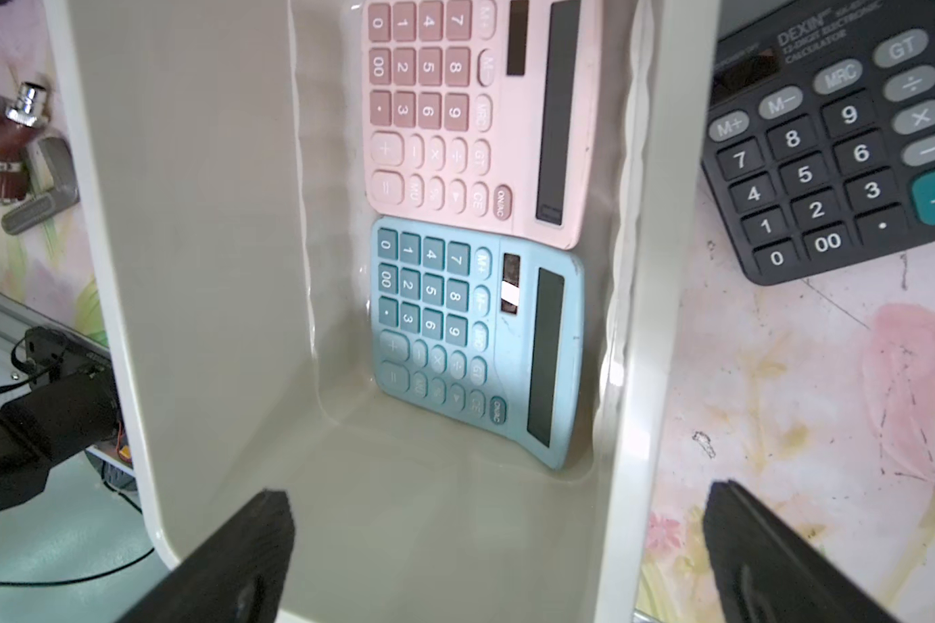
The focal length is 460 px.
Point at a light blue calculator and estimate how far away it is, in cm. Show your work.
Location: (474, 299)
Edge pixels: (457, 419), (488, 233)
Apparent size = sqrt((488 - 457)^2 + (419 - 233)^2) = 189 px
Real size ≈ 11.7 cm
Depth = focal length * real size / apparent size = 460 * 11.7 / 189 = 28.5 cm
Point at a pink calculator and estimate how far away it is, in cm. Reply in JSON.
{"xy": [479, 77], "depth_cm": 24.0}
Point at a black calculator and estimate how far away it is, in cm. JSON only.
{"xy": [880, 141], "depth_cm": 19.4}
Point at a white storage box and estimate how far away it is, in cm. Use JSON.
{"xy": [466, 555], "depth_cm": 21.9}
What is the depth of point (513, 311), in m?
0.26
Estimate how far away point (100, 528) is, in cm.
48.8
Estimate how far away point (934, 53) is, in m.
0.18
